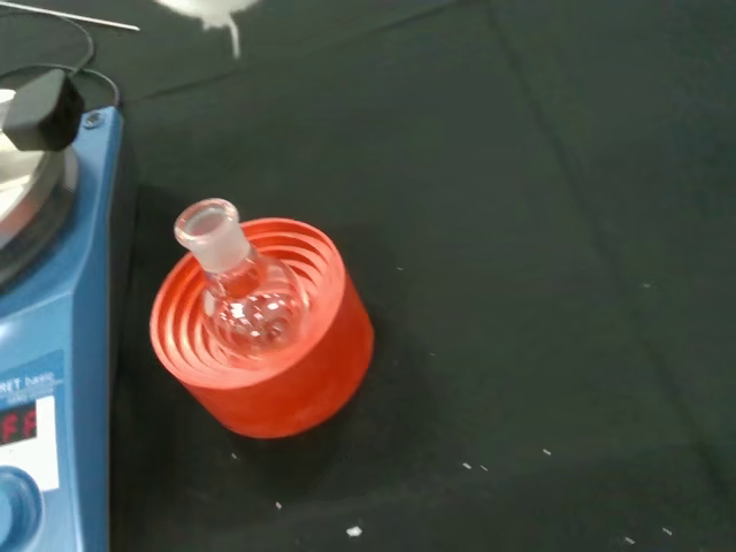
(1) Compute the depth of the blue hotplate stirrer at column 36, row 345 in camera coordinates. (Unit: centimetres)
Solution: 32.0 centimetres
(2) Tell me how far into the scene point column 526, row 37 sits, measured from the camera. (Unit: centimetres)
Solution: 46.4 centimetres
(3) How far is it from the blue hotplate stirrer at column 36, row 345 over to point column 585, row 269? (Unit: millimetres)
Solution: 259 millimetres
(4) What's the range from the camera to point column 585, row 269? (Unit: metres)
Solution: 0.344 metres
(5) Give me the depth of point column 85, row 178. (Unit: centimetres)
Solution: 39.0 centimetres
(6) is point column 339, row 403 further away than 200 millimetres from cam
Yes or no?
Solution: yes
